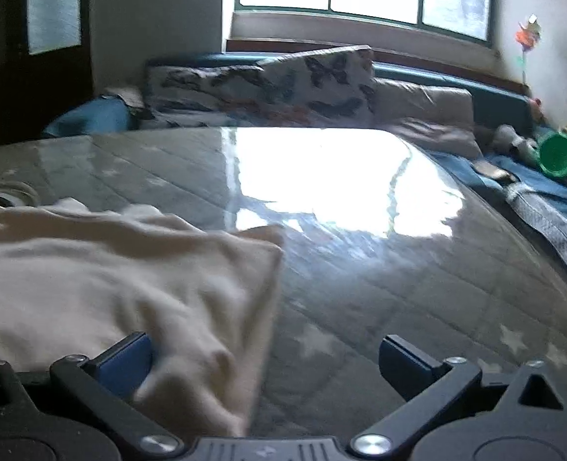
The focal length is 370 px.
Operator: Work out how far point (x=15, y=180) is from point (x=267, y=41). Measure in mm.
Robot: 1968
Operator: At what distance from the camera does point (x=267, y=41) appear, in mm?
Robot: 2000
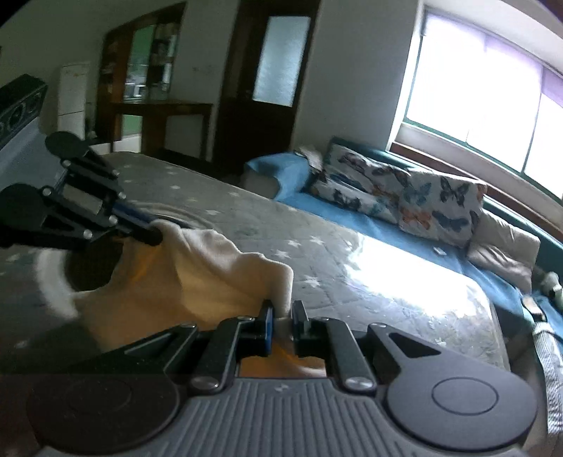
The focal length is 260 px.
Operator: Work out how far point (x=337, y=62) is from point (x=82, y=129). Measure in mm.
Robot: 3993
Operator: At what distance from the camera does point (x=400, y=177) appear, in mm?
Robot: 1567
